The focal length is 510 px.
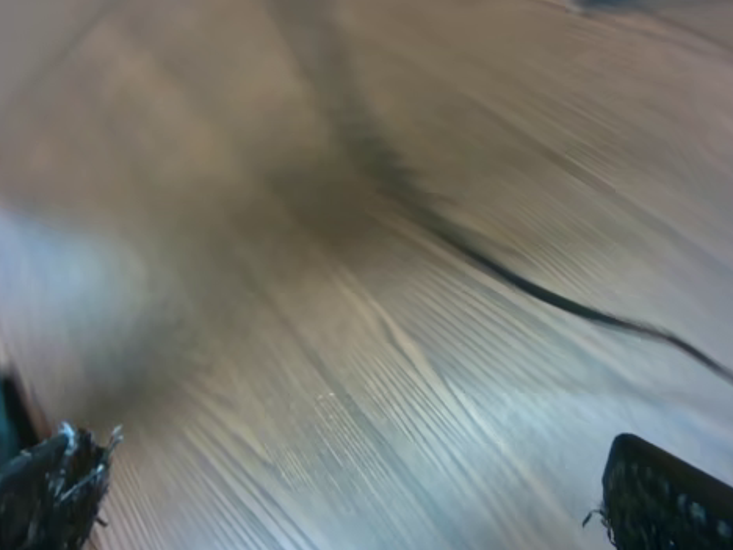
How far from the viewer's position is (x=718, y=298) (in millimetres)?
381

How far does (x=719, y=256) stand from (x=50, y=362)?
67.0 cm

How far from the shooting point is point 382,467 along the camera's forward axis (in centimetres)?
41.7

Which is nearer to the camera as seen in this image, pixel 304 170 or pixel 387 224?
pixel 387 224

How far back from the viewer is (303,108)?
578mm

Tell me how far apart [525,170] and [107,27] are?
682mm

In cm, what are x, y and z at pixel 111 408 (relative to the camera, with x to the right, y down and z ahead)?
(-26.6, 13.9, 52.6)

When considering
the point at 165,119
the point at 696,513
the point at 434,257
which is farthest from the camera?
the point at 165,119

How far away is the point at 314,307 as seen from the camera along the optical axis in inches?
19.21

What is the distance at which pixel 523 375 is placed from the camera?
16.00 inches

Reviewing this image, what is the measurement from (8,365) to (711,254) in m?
0.732

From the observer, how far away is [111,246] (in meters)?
0.604

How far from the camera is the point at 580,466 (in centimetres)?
37.3

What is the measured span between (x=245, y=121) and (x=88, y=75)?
1.049ft

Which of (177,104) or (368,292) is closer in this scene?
(368,292)

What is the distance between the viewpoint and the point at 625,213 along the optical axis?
424mm

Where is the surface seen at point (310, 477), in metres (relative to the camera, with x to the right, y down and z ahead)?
(-0.048, 0.173, 0.434)

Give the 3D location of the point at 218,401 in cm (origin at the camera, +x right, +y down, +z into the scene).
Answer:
(-14.3, 12.2, 48.7)

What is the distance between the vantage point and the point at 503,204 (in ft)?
1.513

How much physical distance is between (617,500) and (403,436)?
343mm

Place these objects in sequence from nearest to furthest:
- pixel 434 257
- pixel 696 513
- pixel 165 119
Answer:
pixel 696 513, pixel 434 257, pixel 165 119

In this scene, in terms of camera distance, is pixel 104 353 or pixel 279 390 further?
pixel 104 353

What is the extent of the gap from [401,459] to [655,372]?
0.673ft
